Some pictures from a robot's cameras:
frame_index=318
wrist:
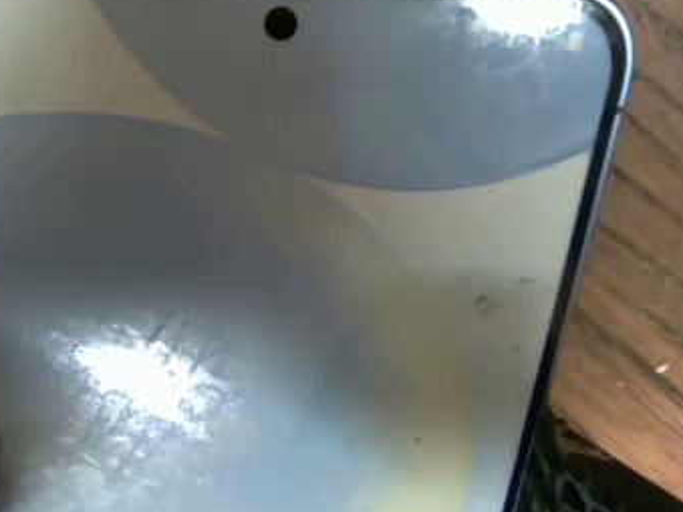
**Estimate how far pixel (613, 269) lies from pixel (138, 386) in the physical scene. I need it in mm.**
67 millimeters

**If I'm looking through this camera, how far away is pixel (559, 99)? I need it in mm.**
75 millimeters

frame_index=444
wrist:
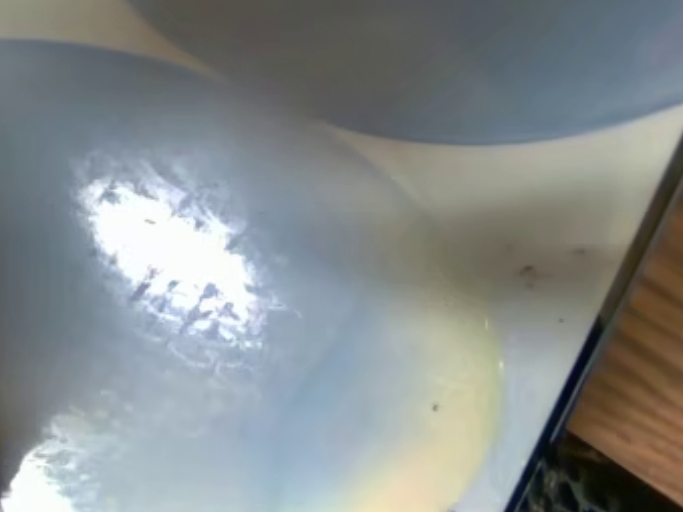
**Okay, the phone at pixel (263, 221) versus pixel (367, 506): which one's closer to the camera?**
the phone at pixel (263, 221)

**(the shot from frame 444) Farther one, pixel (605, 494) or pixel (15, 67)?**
pixel (605, 494)

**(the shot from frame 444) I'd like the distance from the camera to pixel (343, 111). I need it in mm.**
61 millimeters

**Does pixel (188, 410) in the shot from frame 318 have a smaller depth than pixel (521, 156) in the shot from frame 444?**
no

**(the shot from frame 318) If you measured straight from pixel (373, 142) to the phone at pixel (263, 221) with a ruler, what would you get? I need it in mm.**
16 millimeters

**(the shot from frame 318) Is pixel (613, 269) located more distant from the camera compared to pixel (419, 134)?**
yes

